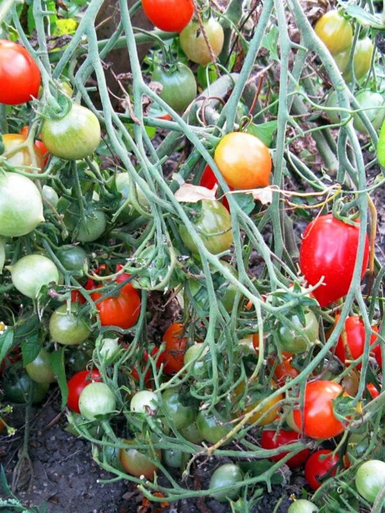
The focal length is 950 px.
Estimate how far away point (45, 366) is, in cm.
91.6
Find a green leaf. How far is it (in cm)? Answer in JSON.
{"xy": [59, 372], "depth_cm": 86.8}
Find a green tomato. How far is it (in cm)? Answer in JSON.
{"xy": [72, 134], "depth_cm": 72.8}
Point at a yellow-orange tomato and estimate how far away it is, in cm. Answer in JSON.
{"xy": [243, 161], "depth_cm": 73.1}
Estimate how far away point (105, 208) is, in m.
0.855
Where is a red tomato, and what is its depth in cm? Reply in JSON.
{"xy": [330, 257], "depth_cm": 75.5}
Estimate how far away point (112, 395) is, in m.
0.807
